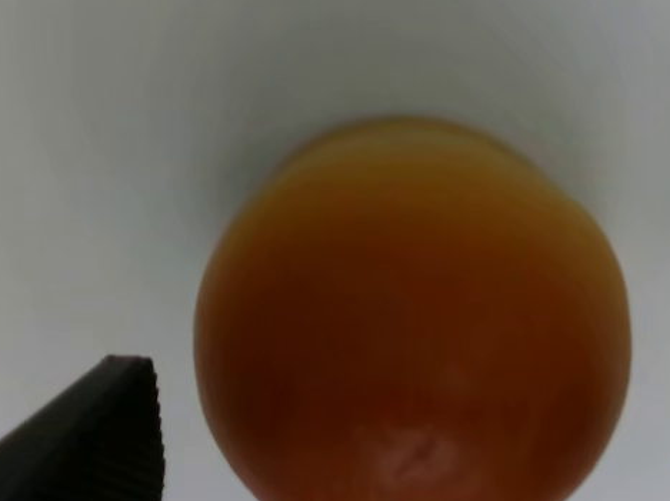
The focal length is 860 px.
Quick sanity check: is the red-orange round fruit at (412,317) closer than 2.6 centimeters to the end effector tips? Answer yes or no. yes
